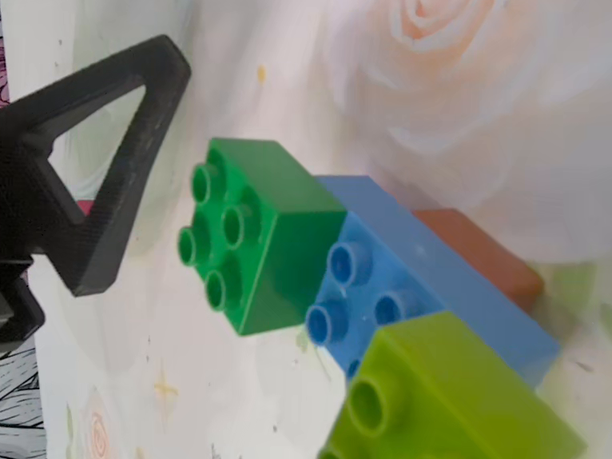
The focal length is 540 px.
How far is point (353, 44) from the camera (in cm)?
17.2
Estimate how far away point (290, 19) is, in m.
0.195
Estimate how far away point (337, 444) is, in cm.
8.6
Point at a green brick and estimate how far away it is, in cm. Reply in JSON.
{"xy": [260, 235], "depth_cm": 11.5}
